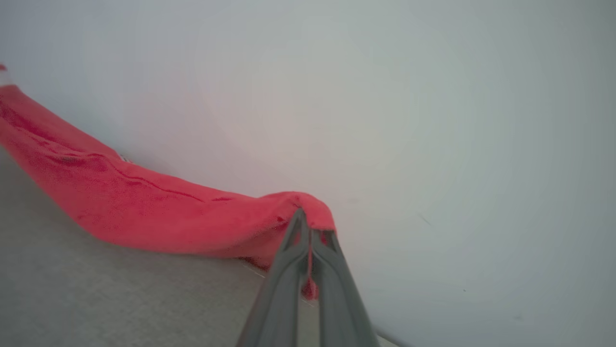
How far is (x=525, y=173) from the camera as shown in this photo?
0.683 ft

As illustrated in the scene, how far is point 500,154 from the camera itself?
0.210 meters

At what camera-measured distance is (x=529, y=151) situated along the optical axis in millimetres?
203

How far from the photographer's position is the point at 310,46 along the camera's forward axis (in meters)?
0.247
